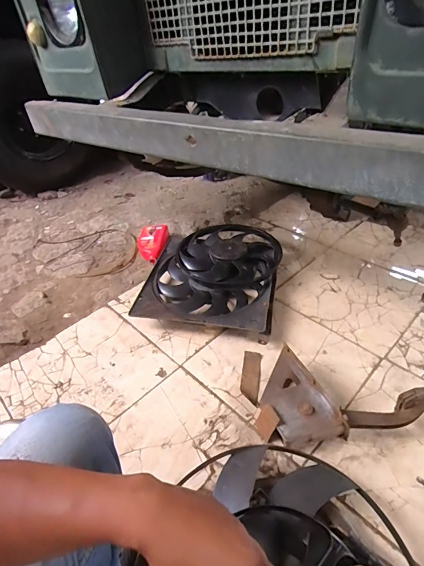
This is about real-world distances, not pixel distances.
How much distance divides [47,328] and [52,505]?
2.915 ft

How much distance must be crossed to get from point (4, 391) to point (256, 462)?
67.8 cm

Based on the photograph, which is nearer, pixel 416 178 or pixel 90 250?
pixel 416 178

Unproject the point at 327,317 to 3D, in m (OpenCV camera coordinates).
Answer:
(0.366, 0.109, 1.073)

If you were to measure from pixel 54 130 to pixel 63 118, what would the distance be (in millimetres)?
105

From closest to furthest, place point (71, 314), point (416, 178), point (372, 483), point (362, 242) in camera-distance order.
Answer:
point (416, 178) < point (372, 483) < point (71, 314) < point (362, 242)

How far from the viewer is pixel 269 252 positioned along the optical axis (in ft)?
4.02

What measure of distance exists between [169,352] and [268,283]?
0.39 metres

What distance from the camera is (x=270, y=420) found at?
0.77m

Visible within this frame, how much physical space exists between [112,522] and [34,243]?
1433mm

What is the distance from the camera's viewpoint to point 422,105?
0.59m

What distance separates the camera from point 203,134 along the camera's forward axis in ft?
2.60

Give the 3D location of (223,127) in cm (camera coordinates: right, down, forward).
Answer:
(2.5, -34.4, 75.1)

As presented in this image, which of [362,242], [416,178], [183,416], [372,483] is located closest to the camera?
[416,178]

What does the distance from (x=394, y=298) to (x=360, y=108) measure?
26.82 inches

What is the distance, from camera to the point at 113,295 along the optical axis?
1.19m

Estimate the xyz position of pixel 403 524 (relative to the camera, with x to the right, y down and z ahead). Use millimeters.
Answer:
(368, 464, 652)

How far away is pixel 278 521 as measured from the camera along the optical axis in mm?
589

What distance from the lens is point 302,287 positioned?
1.18 m

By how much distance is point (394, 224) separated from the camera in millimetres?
748

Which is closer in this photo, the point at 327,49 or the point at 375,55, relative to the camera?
the point at 375,55

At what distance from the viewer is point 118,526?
0.865ft

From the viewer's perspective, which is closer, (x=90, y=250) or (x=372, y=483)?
(x=372, y=483)
